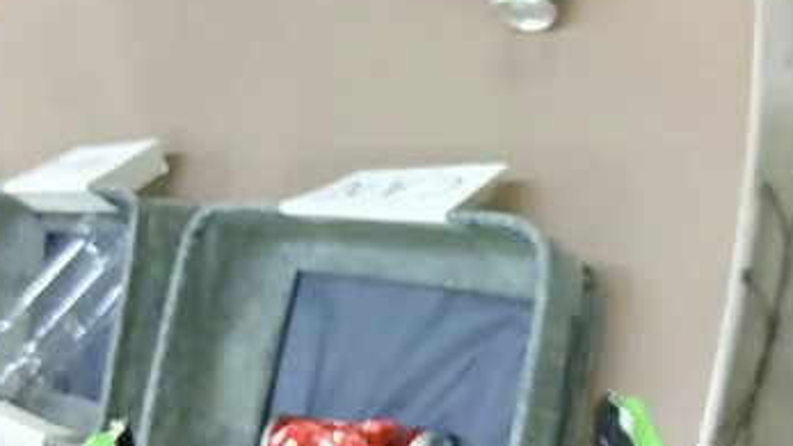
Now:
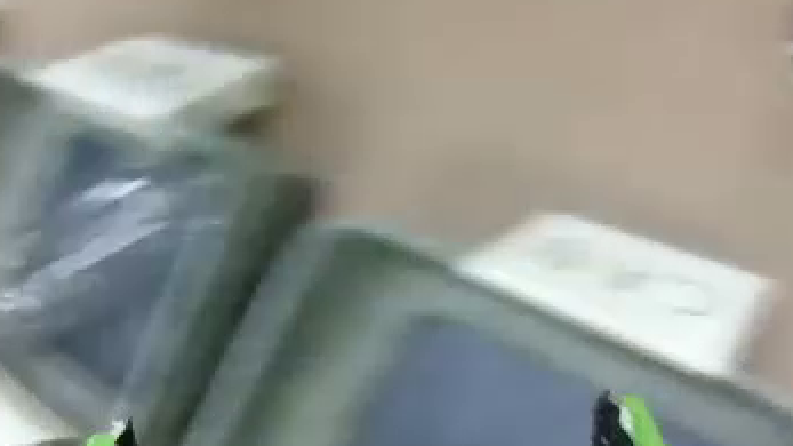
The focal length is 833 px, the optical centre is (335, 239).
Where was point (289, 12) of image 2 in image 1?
[174, 99]
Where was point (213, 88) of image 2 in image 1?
[127, 159]
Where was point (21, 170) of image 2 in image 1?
[15, 269]
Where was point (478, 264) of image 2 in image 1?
[290, 204]
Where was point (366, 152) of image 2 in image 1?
[242, 176]
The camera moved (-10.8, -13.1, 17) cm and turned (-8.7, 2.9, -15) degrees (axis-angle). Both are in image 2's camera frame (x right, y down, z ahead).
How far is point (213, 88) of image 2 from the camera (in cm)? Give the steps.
Same point in image 1: (127, 159)
Lens distortion: small
Without the rotation = (127, 159) rotated by (8.7, -2.9, 15) degrees = (121, -32)
Parallax in y = -32 - 88 = -120 px
Pixels from centre = -32 - 239 = -271 px
Depth = (focal length * move down - pixels from centre * move ahead) / parallax = (833 * (-13.1) - (-271) * 17) / (-120) = (-10912.3 - (-4607)) / (-120) = -6305.3 / (-120) = 52.5 cm
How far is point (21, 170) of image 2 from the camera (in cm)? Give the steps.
Same point in image 1: (15, 269)
Lens distortion: too large to triangulate
Depth by eye ≈ 64.2 cm
